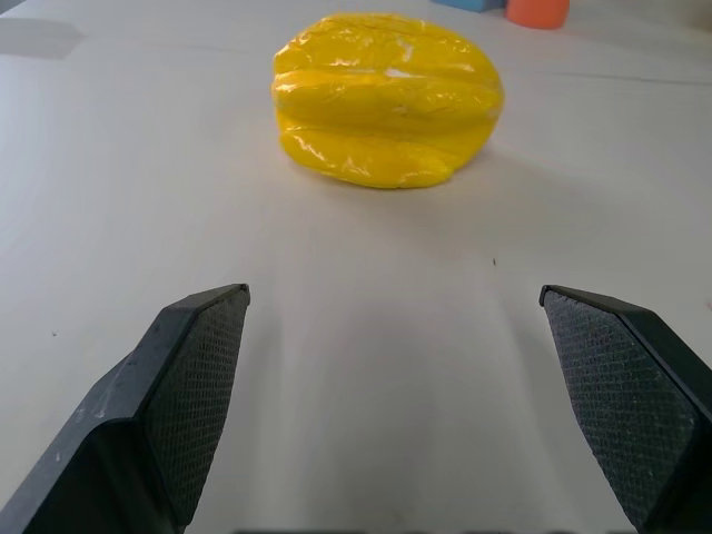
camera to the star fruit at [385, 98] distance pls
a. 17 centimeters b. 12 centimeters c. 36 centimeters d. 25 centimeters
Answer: a
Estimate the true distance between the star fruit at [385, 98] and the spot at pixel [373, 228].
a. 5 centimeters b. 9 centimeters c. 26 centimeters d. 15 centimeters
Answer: a
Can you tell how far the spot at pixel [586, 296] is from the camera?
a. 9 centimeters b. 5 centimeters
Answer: a
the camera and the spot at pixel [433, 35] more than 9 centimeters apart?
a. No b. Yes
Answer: b
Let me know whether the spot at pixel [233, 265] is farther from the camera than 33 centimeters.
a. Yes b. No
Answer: b
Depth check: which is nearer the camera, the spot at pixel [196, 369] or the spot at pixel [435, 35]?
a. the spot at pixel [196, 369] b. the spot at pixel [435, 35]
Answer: a
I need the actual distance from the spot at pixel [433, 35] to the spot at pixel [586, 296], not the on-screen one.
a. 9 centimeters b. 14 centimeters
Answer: b
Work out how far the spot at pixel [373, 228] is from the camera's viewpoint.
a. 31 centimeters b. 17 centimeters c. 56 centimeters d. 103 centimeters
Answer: b
